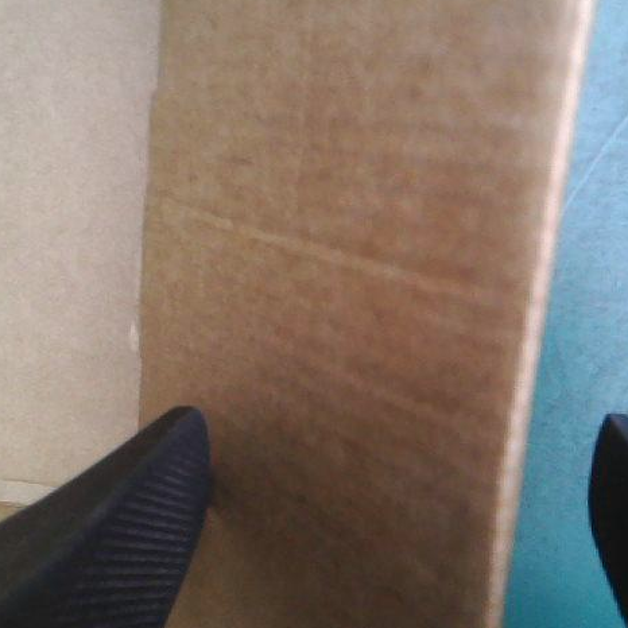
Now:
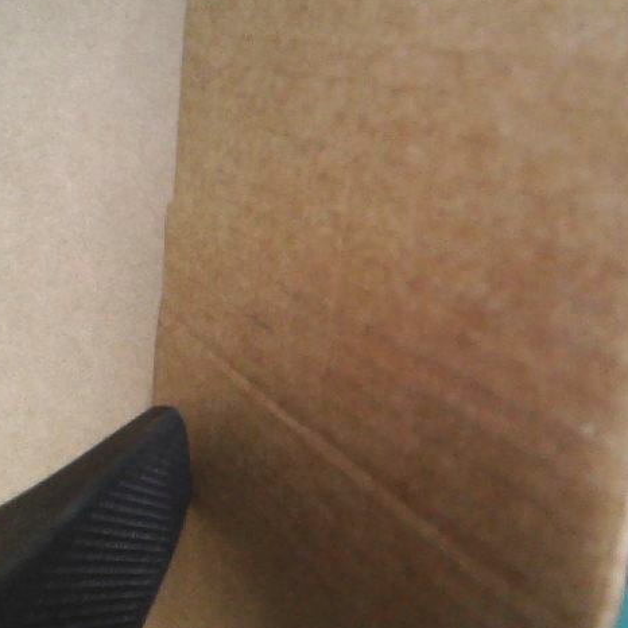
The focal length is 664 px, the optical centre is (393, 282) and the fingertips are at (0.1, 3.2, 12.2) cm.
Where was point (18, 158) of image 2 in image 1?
[5, 89]
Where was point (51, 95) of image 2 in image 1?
[36, 28]
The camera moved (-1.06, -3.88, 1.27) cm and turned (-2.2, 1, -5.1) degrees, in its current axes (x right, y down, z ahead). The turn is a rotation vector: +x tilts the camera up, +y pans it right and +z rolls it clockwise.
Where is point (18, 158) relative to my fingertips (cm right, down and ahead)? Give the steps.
Match in image 1: (5, 89)
Lens distortion: small
Without the rotation = (5, 89) rotated by (2.2, -1, 5.1) degrees = (4, 24)
Parallax in y = 24 - 158 = -134 px
Pixels from centre = 24 - 282 = -258 px
Depth = (focal length · move down - pixels from centre · move ahead) / parallax = (664 · (-3.88) - (-258) · 1.27) / (-134) = (-2576.32 - (-327.66)) / (-134) = -2248.66 / (-134) = 16.8 cm
Right of the camera = (x - centre x) · depth / focal length = (18 - 393) · 16.8 / 664 = -9.5 cm
Down from the camera = (y - centre y) · depth / focal length = (158 - 282) · 16.8 / 664 = -3.1 cm
Offset = (right, down, depth) - fingertips = (-9.5, -3.1, 16.8) - (0.1, 3.2, 12.2) = (-9.6, -6.3, 4.6) cm
Would the fingertips close on that exact spot? no
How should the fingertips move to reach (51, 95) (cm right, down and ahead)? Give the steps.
Match in image 1: (36, 28)
Lens distortion: small
Without the rotation = (36, 28) rotated by (2.2, -1, 5.1) degrees = (41, -37)
Parallax in y = -37 - 95 = -132 px
Pixels from centre = -37 - 282 = -319 px
Depth = (focal length · move down - pixels from centre · move ahead) / parallax = (664 · (-3.88) - (-319) · 1.27) / (-132) = (-2576.32 - (-405.13)) / (-132) = -2171.19 / (-132) = 16.4 cm
Right of the camera = (x - centre x) · depth / focal length = (51 - 393) · 16.4 / 664 = -8.4 cm
Down from the camera = (y - centre y) · depth / focal length = (95 - 282) · 16.4 / 664 = -4.6 cm
Offset = (right, down, depth) - fingertips = (-8.4, -4.6, 16.4) - (0.1, 3.2, 12.2) = (-8.5, -7.8, 4.2) cm
Would the fingertips close on that exact spot? no
